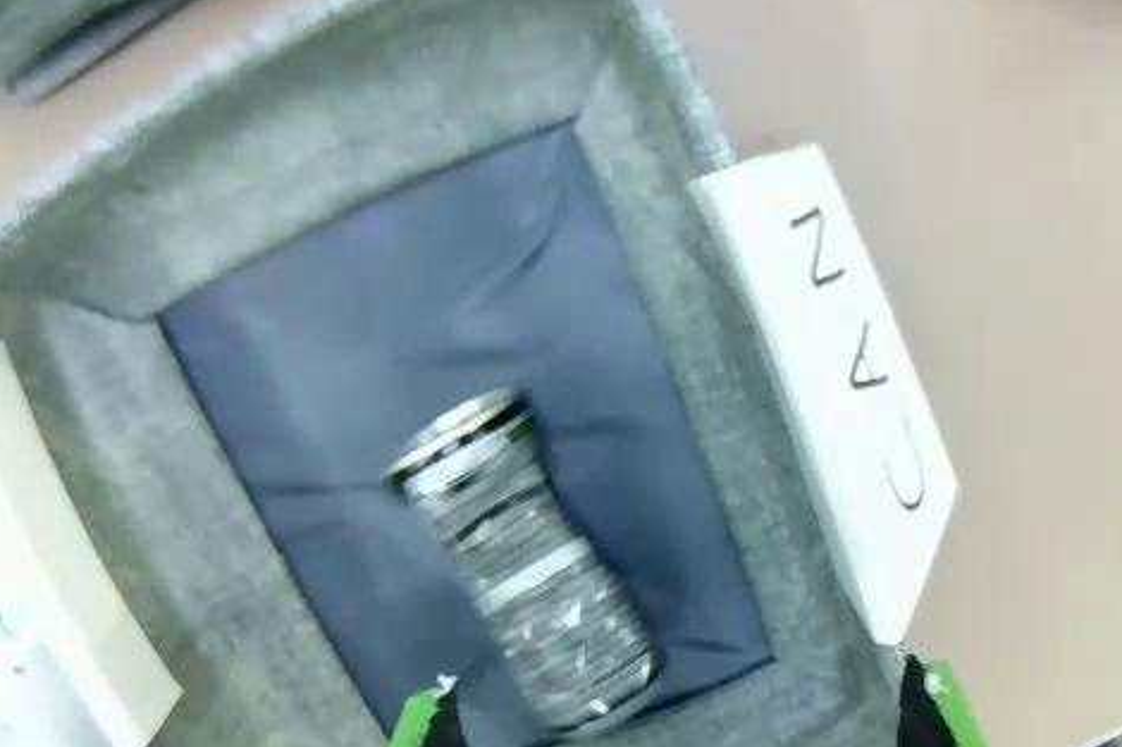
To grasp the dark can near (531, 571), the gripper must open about 4.2 cm.
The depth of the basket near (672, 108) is 18.8 cm.
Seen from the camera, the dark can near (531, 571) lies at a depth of 27.1 cm.
